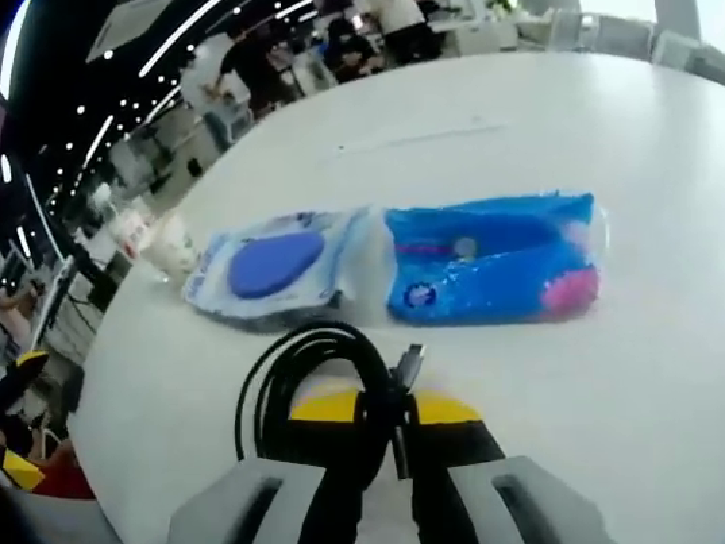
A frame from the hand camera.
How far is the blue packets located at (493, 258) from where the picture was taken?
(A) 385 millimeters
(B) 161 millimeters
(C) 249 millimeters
B
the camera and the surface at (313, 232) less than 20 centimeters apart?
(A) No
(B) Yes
A
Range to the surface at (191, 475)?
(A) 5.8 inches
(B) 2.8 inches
A
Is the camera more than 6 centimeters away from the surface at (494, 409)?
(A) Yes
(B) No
A
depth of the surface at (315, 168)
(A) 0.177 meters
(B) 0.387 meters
B
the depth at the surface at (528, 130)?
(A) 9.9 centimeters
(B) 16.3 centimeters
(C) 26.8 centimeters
C
